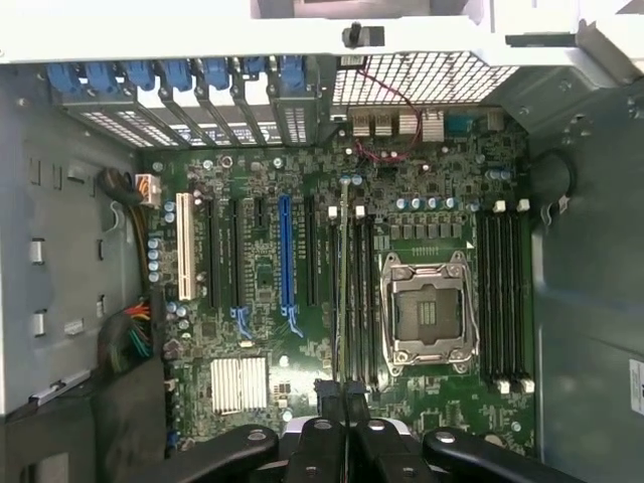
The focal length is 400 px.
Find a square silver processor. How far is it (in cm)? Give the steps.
Pixel: (430, 327)
Endpoints: (426, 264), (432, 363)
Size in the image = √((432 - 426)² + (363 - 264)²) = 99 px
Physical size ≈ 8.2 cm
Depth = focal length · physical size / size in the image = 400 · 8.2 / 99 = 33.1 cm
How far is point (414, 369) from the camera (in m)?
0.333
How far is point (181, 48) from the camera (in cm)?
18.0
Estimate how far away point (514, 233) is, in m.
0.331
